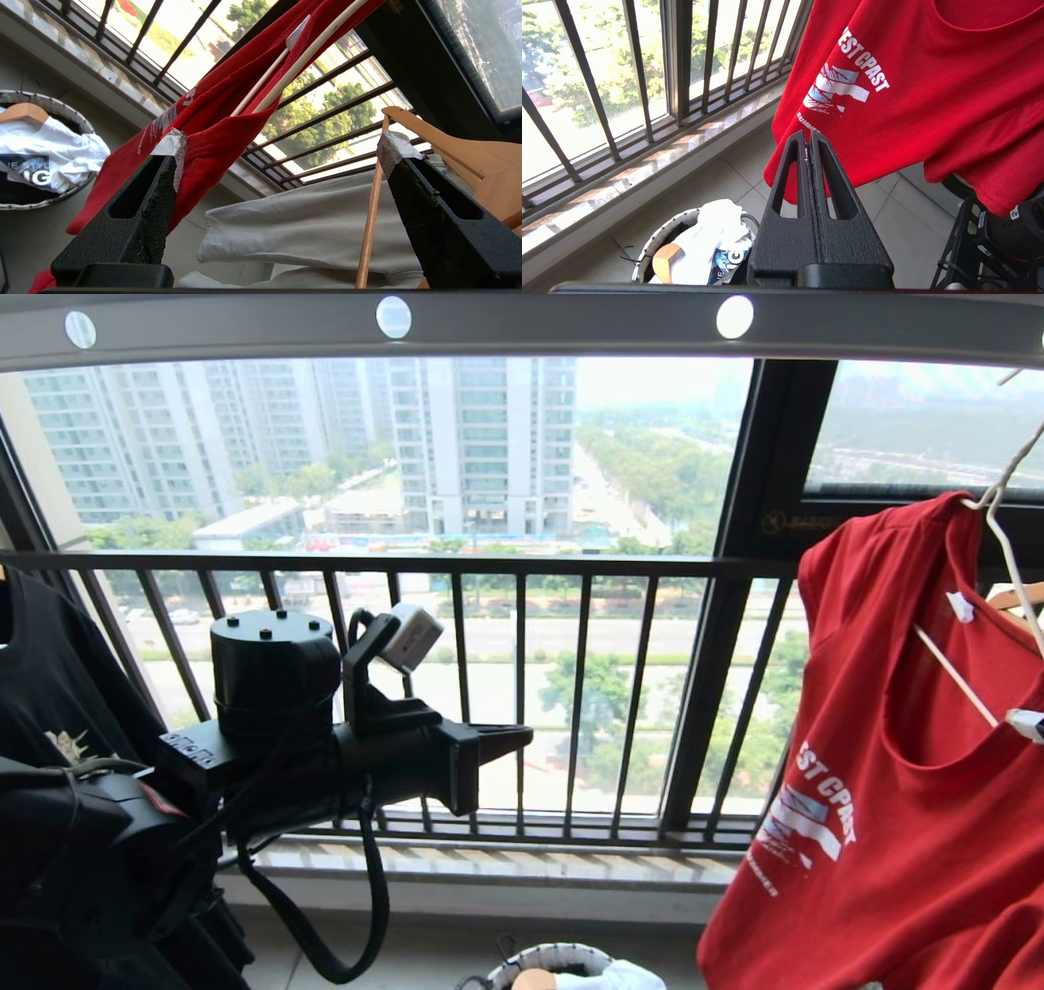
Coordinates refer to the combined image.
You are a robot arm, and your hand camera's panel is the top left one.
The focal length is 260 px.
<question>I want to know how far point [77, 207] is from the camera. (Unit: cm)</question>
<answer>Estimated at 103.4 cm.</answer>
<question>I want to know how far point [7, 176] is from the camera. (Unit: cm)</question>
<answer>Estimated at 75.5 cm.</answer>
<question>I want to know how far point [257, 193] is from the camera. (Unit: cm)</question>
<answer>Estimated at 135.7 cm.</answer>
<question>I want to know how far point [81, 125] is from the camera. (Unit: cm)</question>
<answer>Estimated at 90.2 cm.</answer>
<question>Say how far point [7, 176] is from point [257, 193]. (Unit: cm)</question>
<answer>About 94.8 cm apart.</answer>
